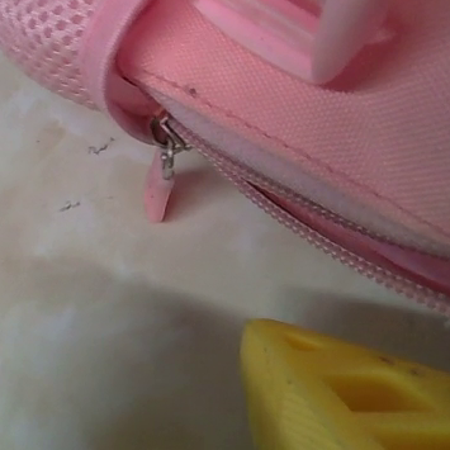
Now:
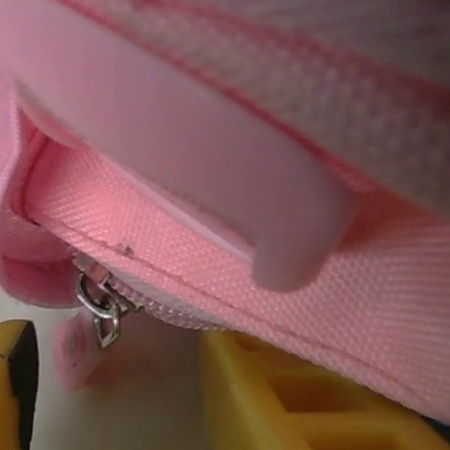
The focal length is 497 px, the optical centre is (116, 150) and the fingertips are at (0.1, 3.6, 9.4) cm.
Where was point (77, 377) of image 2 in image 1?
[156, 206]
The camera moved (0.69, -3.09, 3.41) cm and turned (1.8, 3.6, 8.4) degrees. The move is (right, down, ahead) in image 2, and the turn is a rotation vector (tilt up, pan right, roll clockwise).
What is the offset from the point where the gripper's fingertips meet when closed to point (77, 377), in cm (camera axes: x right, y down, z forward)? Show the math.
Match in image 1: (156, 206)
Lens distortion: small
With the camera's turn undone = (156, 206) rotated by (-1.8, -3.6, -8.4) degrees = (134, 217)
Parallax in y = 217 - 377 = -160 px
Pixels from centre = 217 - 150 = 67 px
Depth = (focal length * move down - pixels from centre * move ahead) / parallax = (497 * (-3.09) - 67 * 3.41) / (-160) = (-1535.73 - 228.47) / (-160) = -1764.2 / (-160) = 11.0 cm
Right of the camera = (x - centre x) * depth / focal length = (77 - 116) * 11.0 / 497 = -0.9 cm
Down from the camera = (y - centre y) * depth / focal length = (377 - 150) * 11.0 / 497 = 5.0 cm
From the fingertips = (right, down, depth) - fingertips = (-0.9, 5.0, 11.0) - (0.1, 3.6, 9.4) = (-1.0, 1.4, 1.6) cm
Would closing now pinch that exact spot? no
